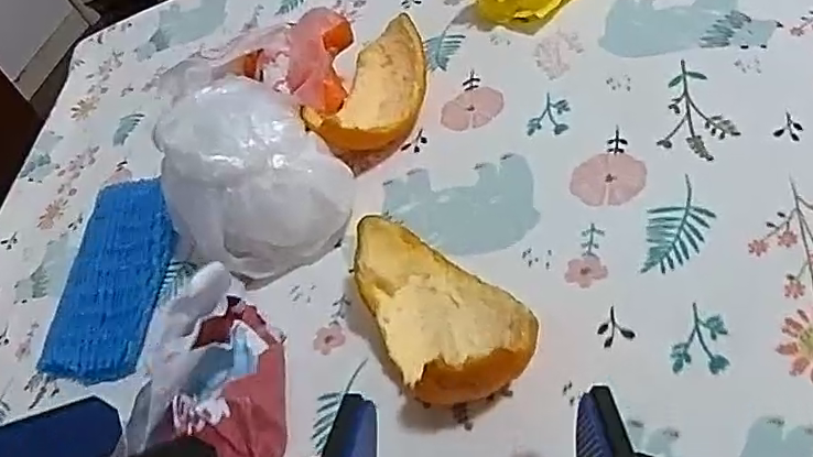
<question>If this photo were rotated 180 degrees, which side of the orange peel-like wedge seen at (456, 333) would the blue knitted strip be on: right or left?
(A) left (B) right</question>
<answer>B</answer>
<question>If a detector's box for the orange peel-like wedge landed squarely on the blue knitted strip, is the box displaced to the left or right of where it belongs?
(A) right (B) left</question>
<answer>B</answer>
